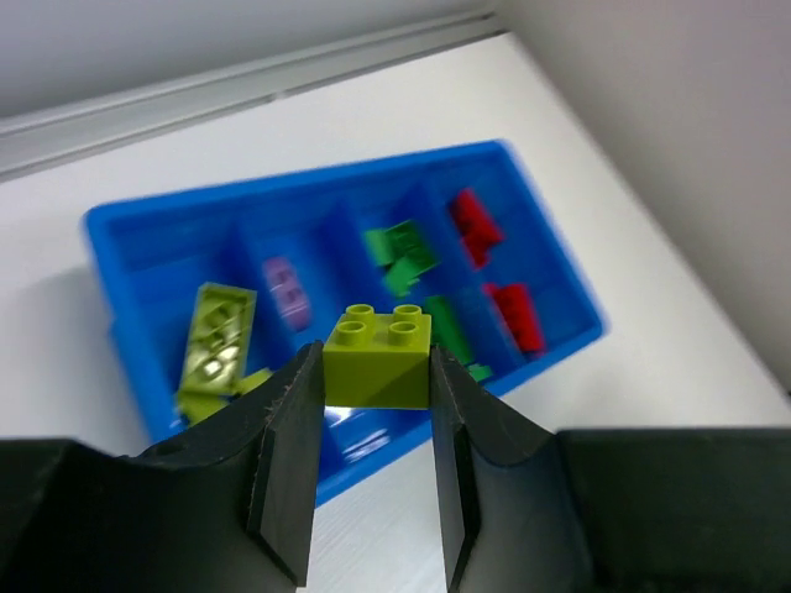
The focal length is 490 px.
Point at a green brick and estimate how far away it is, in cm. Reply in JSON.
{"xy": [375, 352], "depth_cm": 13.8}
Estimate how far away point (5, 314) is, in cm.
29.5
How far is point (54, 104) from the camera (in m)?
0.357
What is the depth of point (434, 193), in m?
0.419
